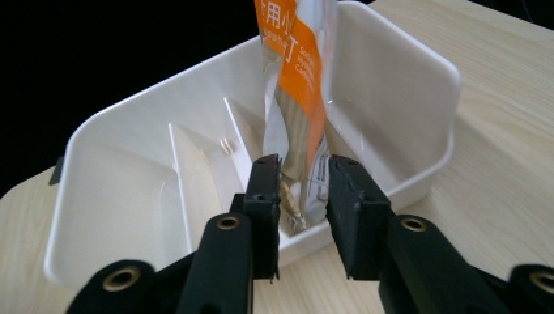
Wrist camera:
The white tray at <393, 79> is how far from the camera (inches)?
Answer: 7.9
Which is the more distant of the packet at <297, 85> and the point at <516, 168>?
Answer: point at <516, 168>
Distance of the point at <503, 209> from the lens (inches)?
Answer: 7.2
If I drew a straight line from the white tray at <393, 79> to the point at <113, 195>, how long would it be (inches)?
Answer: 8.8
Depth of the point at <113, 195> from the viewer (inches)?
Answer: 8.4
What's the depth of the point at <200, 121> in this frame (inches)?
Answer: 9.6
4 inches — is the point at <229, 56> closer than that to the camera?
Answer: no
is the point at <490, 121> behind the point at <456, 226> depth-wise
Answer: yes
